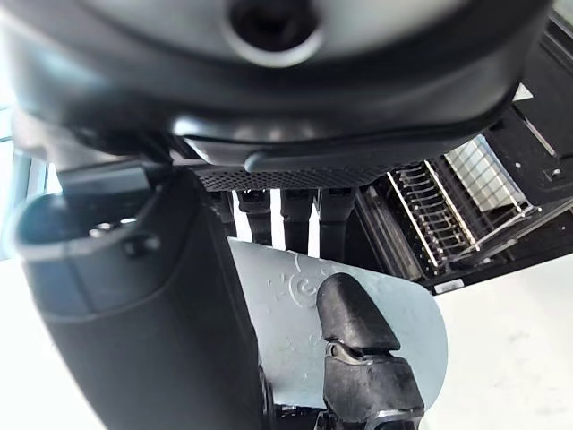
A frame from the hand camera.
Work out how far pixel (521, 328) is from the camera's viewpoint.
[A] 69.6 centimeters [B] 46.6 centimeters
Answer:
B
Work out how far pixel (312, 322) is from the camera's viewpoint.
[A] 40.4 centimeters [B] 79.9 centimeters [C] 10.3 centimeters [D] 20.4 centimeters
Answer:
C
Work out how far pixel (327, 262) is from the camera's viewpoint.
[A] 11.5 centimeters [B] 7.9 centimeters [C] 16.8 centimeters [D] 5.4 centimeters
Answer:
A
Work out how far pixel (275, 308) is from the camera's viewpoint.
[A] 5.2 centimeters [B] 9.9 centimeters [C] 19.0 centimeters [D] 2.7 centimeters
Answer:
B
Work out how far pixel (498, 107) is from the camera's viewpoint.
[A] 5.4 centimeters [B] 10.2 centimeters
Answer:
A
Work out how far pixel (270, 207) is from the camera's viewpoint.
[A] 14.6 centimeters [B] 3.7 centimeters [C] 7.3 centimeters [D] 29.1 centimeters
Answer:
A
